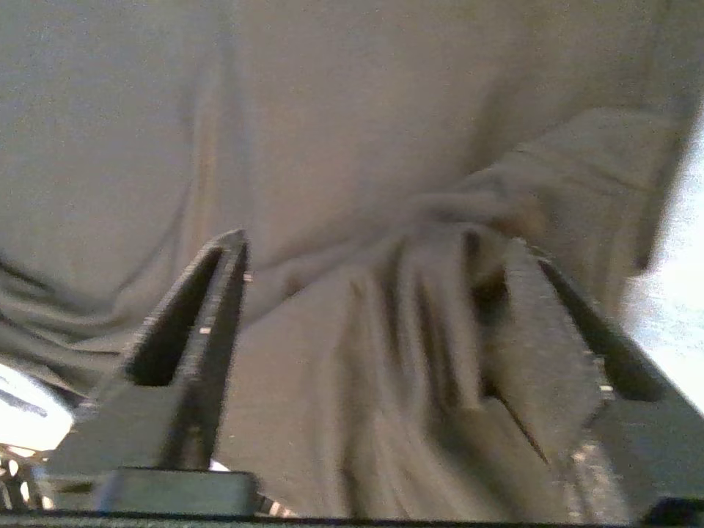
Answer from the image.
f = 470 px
[INFO] point (589, 50) depth estimate: 146 mm
[INFO] point (382, 268) depth from viewpoint: 152 mm
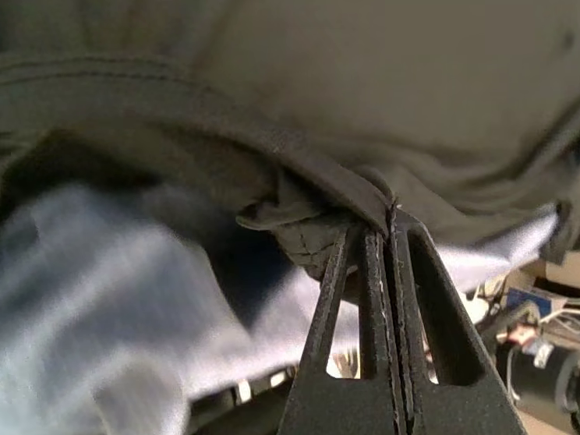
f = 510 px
[INFO] point (473, 60) depth estimate: 330 mm
[INFO] point (461, 178) depth from viewpoint: 332 mm
